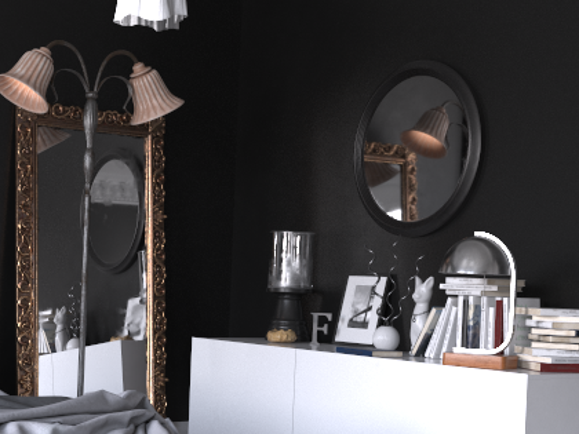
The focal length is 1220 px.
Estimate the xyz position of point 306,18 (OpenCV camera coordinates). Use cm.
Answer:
(9, -116, 736)

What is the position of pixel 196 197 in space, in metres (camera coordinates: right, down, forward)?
(-0.58, -0.12, 7.61)

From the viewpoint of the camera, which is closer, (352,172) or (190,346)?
(352,172)

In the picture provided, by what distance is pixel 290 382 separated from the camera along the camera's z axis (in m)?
6.23

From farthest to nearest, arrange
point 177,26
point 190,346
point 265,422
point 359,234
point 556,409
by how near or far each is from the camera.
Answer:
point 190,346, point 359,234, point 265,422, point 556,409, point 177,26

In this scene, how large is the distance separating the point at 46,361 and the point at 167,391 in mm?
966

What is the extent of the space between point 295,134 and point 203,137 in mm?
638

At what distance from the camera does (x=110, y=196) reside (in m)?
7.14

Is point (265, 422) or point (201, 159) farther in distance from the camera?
point (201, 159)

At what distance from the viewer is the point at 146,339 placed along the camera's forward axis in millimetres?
7195

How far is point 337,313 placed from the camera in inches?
275

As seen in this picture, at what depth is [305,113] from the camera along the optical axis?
7.31 metres

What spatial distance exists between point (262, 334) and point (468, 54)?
2176 mm

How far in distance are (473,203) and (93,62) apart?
241 cm

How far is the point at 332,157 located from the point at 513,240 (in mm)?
1418

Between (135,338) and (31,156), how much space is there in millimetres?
1236

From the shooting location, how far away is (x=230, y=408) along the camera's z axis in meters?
6.60

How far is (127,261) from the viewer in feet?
23.5

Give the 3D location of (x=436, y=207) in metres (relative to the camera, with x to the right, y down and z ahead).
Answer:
(0.74, -0.04, 6.40)

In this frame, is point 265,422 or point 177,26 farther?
point 265,422

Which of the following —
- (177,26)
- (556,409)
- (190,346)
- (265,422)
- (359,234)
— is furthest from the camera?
(190,346)

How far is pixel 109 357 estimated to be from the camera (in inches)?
276

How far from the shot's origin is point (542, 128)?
5953 mm
